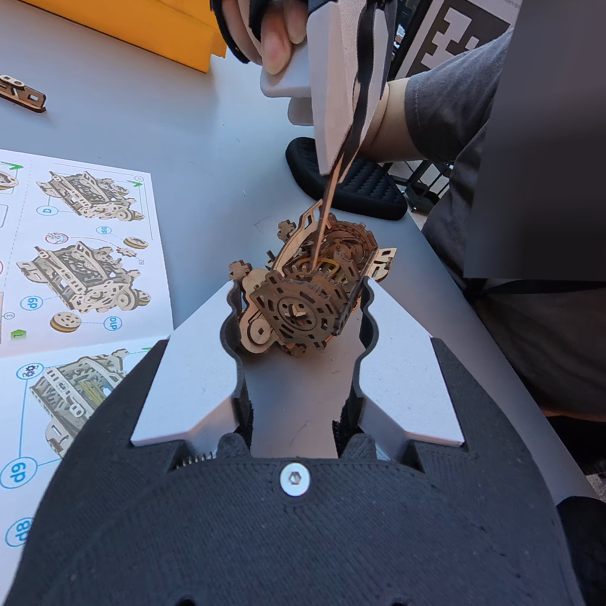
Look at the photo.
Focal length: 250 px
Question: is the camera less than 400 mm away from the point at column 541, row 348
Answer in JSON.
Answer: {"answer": true}

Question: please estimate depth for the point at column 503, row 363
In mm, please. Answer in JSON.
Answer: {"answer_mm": 287}

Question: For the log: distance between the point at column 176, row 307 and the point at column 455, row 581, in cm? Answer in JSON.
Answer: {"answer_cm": 16.7}

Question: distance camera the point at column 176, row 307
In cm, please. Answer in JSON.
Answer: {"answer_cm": 16.3}

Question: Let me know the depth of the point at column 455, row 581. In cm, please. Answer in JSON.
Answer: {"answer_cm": 3.9}

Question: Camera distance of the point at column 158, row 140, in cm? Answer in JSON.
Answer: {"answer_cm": 24.3}

